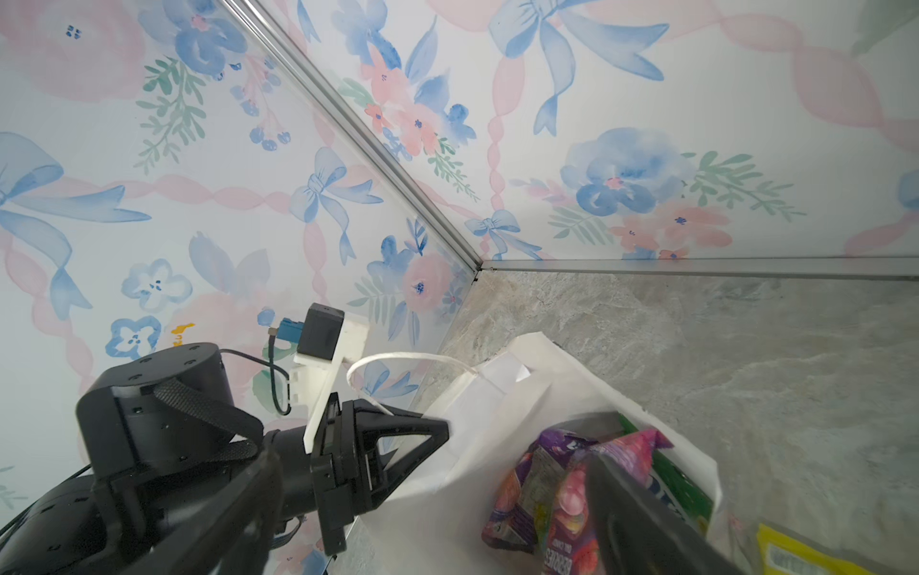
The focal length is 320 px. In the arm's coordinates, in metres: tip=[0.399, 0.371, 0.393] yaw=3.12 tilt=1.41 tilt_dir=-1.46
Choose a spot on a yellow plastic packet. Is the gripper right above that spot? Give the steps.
Yellow plastic packet: at (790, 557)
Spot straight below the gripper: below the picture
Gap right in the picture ≈ 0.083 m
Gap up in the picture ≈ 0.033 m
Picture right, in the arm's axes = (cos(yaw), sin(yaw)) = (cos(3.12), sin(3.12)) = (-1.000, 0.022)
Picture up, in the arm's axes = (-sin(yaw), cos(yaw)) = (-0.022, -1.000)
Move = gap right × picture right + gap up × picture up = 0.083 × (-1.000, 0.022) + 0.033 × (-0.022, -1.000) = (-0.084, -0.031) m
New position = tip + move = (0.399, 0.371) + (-0.084, -0.031) = (0.315, 0.340) m
Distance to move = √((-0.084)² + (-0.031)²) = 0.090 m
Lined up (within 0.02 m)? 0.090 ≥ 0.02, so no
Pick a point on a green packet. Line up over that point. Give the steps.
Green packet: at (697, 504)
Spot straight below the gripper: below the picture
Gap right in the picture ≈ 0.047 m
Gap up in the picture ≈ 0.049 m
Picture right, in the arm's axes = (cos(yaw), sin(yaw)) = (cos(3.12), sin(3.12)) = (-1.000, 0.022)
Picture up, in the arm's axes = (-sin(yaw), cos(yaw)) = (-0.022, -1.000)
Move = gap right × picture right + gap up × picture up = 0.047 × (-1.000, 0.022) + 0.049 × (-0.022, -1.000) = (-0.048, -0.048) m
New position = tip + move = (0.399, 0.371) + (-0.048, -0.048) = (0.351, 0.323) m
Distance to move = √((-0.048)² + (-0.048)²) = 0.068 m
Lined up already (within 0.02 m)? 0.068 ≥ 0.02, so no
